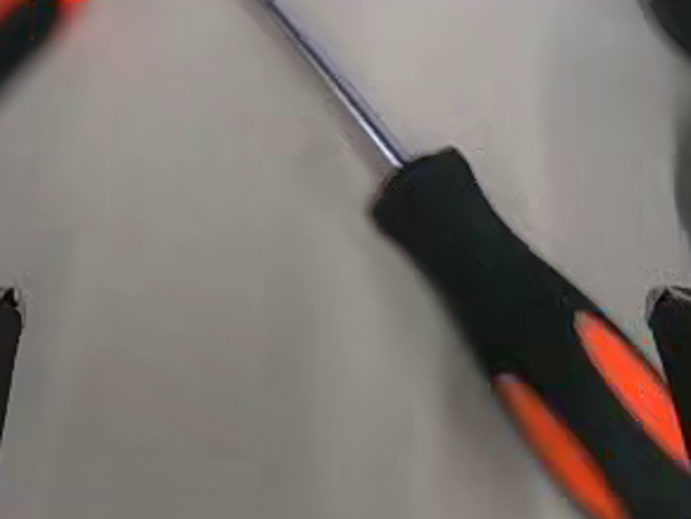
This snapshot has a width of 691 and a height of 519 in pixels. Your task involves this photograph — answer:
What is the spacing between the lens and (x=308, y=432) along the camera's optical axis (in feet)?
0.490

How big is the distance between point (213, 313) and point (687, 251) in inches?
4.03

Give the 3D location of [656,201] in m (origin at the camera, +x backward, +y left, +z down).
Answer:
(-0.202, -0.064, -0.012)

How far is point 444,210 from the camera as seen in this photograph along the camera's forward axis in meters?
0.177

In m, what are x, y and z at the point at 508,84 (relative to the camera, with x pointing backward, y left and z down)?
(-0.202, -0.034, -0.037)

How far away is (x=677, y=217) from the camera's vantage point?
202 mm

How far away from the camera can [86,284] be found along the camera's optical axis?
146 millimetres

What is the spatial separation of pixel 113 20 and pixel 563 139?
9.4 cm

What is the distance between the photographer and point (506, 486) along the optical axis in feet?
0.519

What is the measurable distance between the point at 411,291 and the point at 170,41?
0.065 metres

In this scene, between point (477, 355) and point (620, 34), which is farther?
point (620, 34)

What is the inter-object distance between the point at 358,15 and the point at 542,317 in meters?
0.075

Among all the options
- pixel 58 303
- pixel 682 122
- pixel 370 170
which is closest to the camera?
pixel 58 303

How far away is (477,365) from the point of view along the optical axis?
0.552 ft

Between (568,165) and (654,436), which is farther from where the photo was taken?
(568,165)

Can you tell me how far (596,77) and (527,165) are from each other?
0.117 ft

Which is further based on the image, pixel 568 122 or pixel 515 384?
pixel 568 122

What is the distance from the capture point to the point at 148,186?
6.26 inches

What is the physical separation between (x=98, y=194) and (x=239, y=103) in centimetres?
3.5

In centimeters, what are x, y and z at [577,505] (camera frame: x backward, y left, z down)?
(-16.2, -3.9, 4.2)

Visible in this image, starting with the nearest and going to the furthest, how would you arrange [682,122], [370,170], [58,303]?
[58,303] → [370,170] → [682,122]

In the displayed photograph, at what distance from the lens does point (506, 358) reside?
0.168 metres

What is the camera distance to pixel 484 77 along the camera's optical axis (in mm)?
201
